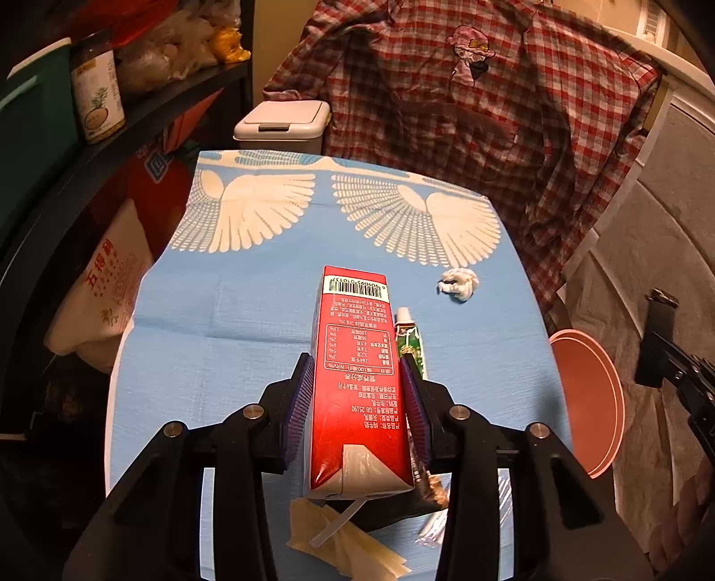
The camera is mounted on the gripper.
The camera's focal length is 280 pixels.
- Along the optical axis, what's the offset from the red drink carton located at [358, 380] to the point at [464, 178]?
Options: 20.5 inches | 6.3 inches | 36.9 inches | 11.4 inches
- 20.5 inches
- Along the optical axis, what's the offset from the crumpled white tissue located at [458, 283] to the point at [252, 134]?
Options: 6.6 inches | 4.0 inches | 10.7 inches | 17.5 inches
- 6.6 inches
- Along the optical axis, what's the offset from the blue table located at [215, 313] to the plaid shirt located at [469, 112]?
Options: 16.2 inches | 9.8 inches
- 9.8 inches
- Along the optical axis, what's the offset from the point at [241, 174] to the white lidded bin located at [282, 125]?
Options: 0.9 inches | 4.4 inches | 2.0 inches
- 4.4 inches
